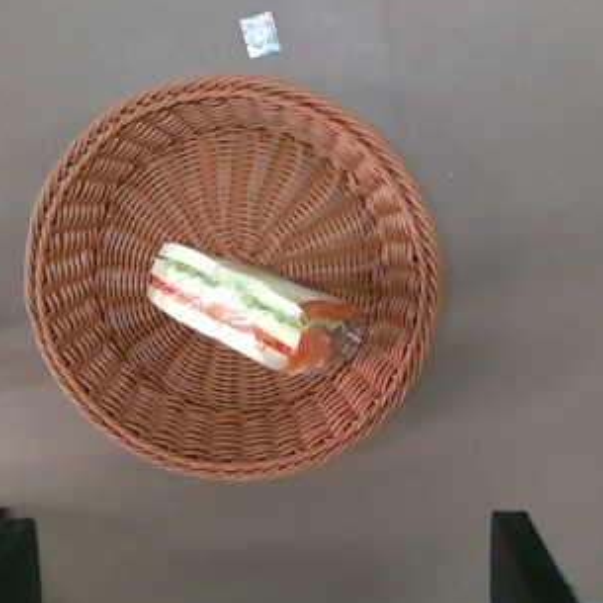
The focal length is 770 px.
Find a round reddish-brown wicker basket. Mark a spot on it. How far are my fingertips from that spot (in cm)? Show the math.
Where the fingertips would meet: at (259, 490), depth ≈ 16.3 cm
Round reddish-brown wicker basket: at (103, 194), depth ≈ 56.9 cm
Ahead = object depth - fingertip depth = 56.9 - 16.3 = 40.6 cm
Right of the fingertips ≈ -14.6 cm
Down from the fingertips ≈ -9.0 cm
Distance = √(ahead² + right² + down²) = √(40.6² + (-14.6)² + (-9.0)²) = 44.1 cm
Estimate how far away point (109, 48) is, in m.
0.572
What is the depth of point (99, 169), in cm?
54.7
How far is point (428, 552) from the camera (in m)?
0.628
